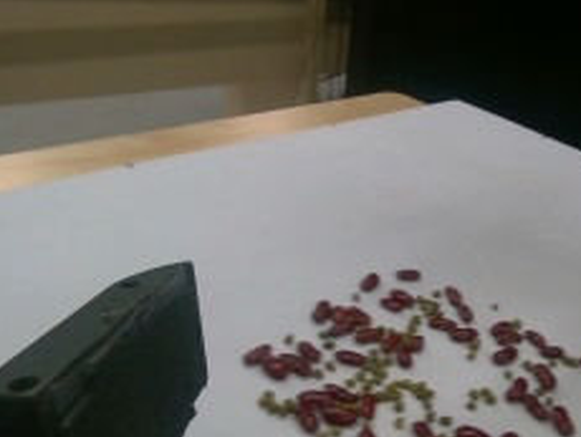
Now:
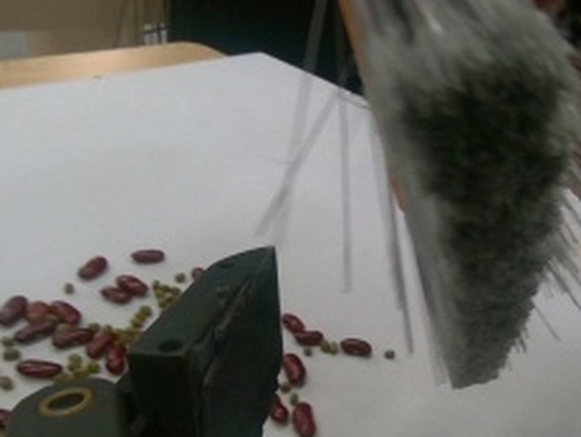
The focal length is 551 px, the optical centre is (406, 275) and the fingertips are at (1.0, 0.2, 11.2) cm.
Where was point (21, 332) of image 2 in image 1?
[332, 328]
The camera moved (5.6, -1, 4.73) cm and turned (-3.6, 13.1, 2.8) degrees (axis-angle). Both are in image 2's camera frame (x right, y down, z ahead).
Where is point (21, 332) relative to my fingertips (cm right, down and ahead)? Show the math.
Match in image 1: (332, 328)
Lens distortion: small
Corrected for the turn = (332, 328) rotated by (3.6, -13.1, -2.8) degrees = (200, 302)
Shift in x = 200 - 21 = 179 px
Pixels from centre = 200 - 406 = -206 px
Depth = (focal length * move right - pixels from centre * move ahead) / shift = (551 * 5.6 - (-206) * 4.73) / 179 = (3085.6 - (-974.38)) / 179 = 4059.98 / 179 = 22.7 cm
Right of the camera ≈ -16.1 cm
Down from the camera ≈ 2.4 cm
Offset = (right, down, depth) - fingertips = (-16.1, 2.4, 22.7) - (1.0, 0.2, 11.2) = (-17.1, 2.2, 11.5) cm
Between the fingers? no
